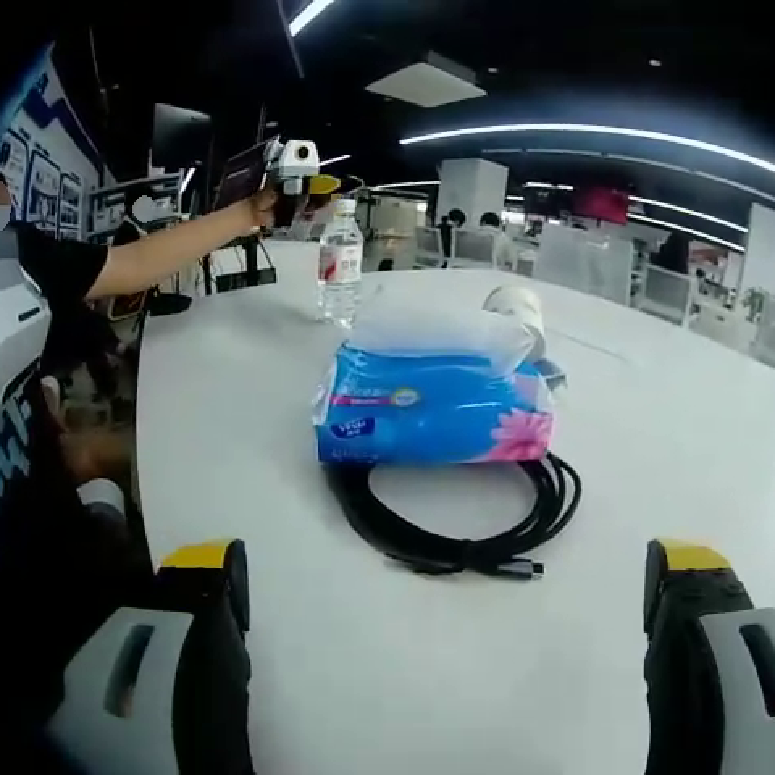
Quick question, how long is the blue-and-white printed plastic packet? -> ~13.8 cm.
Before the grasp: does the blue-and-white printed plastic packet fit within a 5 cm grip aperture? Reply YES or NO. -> NO.
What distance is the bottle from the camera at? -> ~40.6 cm.
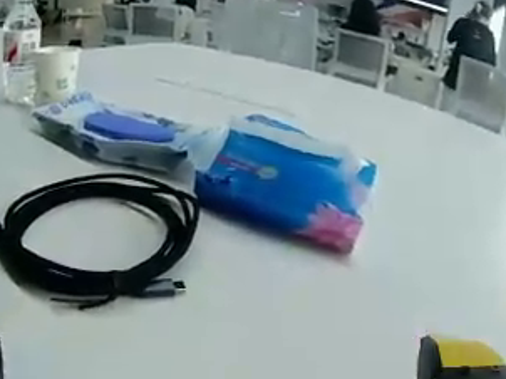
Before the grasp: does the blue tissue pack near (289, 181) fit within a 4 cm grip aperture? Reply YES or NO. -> NO.
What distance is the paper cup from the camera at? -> ~43.1 cm.
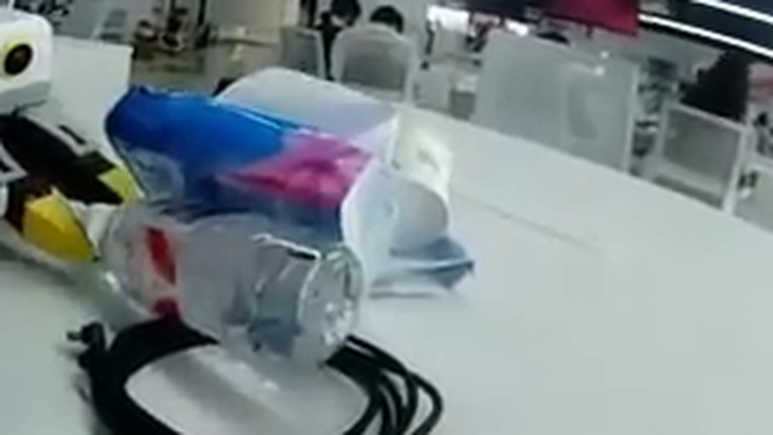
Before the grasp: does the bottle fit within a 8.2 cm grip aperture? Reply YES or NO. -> YES.
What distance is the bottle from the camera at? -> ~23.5 cm.
